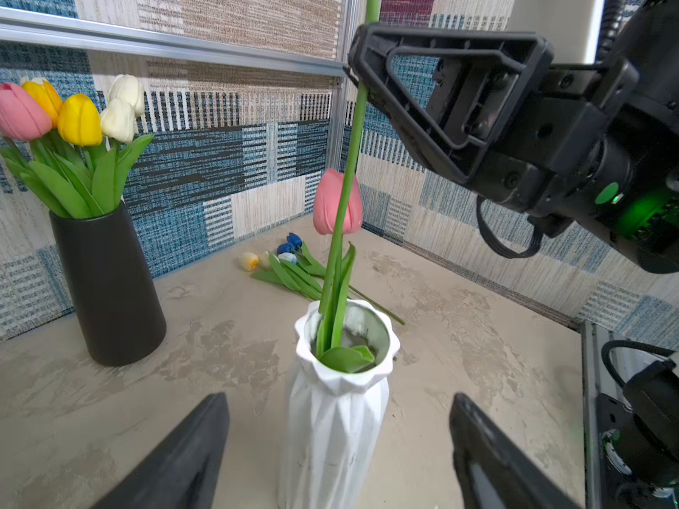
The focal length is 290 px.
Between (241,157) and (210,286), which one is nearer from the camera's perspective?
(210,286)

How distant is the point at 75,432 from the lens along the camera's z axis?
33.7cm

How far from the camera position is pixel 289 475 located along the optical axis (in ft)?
0.72

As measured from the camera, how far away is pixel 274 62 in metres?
0.56

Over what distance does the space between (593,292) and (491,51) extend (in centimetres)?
70.8

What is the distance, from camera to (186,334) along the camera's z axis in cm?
46.8

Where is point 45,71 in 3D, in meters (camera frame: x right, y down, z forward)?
(-0.388, -0.226, 0.362)

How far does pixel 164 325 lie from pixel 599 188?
0.54 meters

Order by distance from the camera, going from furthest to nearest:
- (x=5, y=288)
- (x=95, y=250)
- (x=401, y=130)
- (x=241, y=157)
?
(x=241, y=157)
(x=5, y=288)
(x=95, y=250)
(x=401, y=130)

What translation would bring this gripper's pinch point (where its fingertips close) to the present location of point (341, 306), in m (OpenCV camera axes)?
(0.003, -0.014, 0.109)

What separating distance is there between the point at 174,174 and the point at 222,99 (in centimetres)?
17.0

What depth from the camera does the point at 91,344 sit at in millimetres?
379

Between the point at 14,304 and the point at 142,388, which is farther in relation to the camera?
the point at 14,304

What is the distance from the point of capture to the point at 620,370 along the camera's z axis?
21.34 inches

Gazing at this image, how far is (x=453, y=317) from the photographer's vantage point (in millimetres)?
593

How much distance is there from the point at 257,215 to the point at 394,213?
392 mm

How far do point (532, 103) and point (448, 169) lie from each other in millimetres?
49

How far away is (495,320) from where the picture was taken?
604mm

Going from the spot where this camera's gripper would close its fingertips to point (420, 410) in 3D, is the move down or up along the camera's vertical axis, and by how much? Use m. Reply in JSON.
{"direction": "down", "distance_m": 0.163}

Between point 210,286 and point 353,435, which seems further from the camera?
point 210,286

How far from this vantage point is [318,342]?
0.20 meters

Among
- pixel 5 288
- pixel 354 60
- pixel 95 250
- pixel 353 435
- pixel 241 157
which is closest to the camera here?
pixel 354 60

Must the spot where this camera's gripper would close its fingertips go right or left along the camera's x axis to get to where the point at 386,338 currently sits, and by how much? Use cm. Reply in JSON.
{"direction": "right", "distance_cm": 3.4}

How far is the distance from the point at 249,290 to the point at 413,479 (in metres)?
0.40

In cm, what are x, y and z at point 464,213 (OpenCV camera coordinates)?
(31.5, -9.8, 72.6)

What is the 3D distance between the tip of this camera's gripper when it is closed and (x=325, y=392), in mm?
85

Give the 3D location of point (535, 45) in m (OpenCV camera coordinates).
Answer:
(0.086, -0.086, 0.124)
